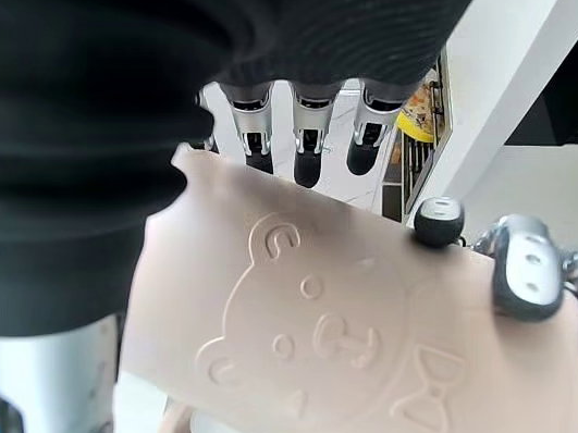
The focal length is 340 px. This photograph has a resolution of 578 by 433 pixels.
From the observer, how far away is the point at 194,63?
5.9 centimetres

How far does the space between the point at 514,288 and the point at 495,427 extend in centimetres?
3.9

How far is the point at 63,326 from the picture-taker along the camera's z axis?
0.063 m

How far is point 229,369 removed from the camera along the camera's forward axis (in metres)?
0.100

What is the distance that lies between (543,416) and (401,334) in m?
0.043

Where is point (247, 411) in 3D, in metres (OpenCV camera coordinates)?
(-0.012, 0.057, 0.098)

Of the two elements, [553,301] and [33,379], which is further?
[553,301]

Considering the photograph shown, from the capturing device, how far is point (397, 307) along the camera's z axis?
0.107 m

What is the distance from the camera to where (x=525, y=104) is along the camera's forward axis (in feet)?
1.355

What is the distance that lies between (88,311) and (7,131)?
35 mm

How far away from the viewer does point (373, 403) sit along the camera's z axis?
98 mm

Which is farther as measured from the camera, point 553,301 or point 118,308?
point 553,301

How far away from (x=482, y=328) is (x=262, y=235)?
73mm

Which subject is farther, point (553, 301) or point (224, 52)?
point (553, 301)

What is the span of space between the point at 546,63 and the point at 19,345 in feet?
1.529

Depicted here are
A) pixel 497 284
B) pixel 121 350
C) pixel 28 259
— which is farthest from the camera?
pixel 497 284

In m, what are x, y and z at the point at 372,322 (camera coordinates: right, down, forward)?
(0.026, 0.033, 0.105)

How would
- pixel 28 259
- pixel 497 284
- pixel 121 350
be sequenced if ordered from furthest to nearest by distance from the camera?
pixel 497 284 → pixel 121 350 → pixel 28 259

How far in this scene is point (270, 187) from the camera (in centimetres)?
12.1

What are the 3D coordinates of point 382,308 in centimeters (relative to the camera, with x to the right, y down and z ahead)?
(2.9, 2.9, 10.7)

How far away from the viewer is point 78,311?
6.3cm

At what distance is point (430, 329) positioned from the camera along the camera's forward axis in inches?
4.12
